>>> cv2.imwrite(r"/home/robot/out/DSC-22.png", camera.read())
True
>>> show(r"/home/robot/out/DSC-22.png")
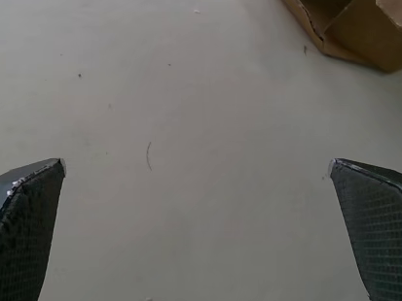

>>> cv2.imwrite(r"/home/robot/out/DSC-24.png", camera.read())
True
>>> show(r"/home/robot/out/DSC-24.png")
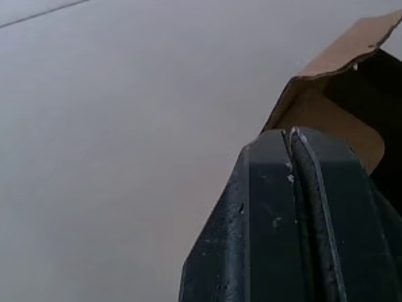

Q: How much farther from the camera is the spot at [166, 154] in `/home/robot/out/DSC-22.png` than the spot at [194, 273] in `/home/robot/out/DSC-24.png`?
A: 7.2 cm
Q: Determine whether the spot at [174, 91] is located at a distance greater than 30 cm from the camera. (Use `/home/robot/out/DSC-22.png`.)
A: nope
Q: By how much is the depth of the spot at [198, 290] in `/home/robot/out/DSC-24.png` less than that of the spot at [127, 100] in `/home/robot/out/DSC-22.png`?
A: 8.0 cm
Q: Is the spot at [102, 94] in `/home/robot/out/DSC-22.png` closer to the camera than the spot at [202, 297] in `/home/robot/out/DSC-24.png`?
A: nope
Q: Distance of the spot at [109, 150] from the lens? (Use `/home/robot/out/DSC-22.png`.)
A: 13.2 cm
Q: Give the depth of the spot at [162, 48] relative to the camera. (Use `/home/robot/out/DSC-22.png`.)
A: 16.0 cm
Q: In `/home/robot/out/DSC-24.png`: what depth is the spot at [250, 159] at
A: 7.6 cm
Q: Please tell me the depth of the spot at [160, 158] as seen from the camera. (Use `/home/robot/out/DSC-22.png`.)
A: 13.7 cm
